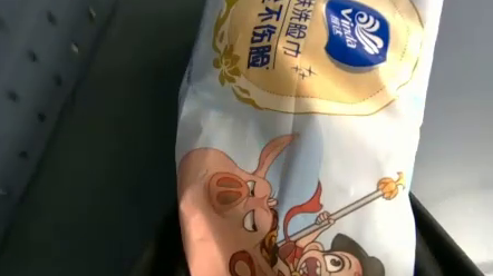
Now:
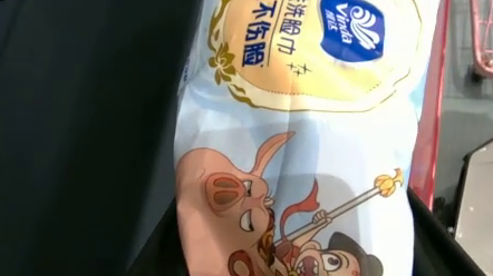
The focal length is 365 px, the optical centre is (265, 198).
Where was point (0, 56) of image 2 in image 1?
[83, 84]
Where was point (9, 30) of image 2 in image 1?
[97, 55]
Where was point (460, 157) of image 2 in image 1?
hidden
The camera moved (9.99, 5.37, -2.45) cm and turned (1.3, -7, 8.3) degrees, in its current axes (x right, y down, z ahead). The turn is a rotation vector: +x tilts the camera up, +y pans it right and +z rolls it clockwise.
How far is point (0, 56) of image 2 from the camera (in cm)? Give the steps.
Match in image 1: (83, 84)
Lens distortion: small
Without the rotation = (83, 84) rotated by (-1.3, 7, -8.3) degrees = (124, 121)
Parallax in x = 124 - 0 = 124 px
Pixels from centre = 124 - 265 = -141 px
Depth = (focal length × move right - pixels from centre × move ahead) / parallax = (365 × 9.99 - (-141) × (-2.45)) / 124 = (3646.35 - 345.45) / 124 = 3300.9 / 124 = 26.6 cm
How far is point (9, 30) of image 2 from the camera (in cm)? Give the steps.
Match in image 1: (97, 55)
Lens distortion: small
Without the rotation = (97, 55) rotated by (-1.3, 7, -8.3) degrees = (132, 92)
Parallax in x = 132 - 9 = 123 px
Pixels from centre = 132 - 265 = -133 px
Depth = (focal length × move right - pixels from centre × move ahead) / parallax = (365 × 9.99 - (-133) × (-2.45)) / 123 = (3646.35 - 325.85) / 123 = 3320.5 / 123 = 27.0 cm
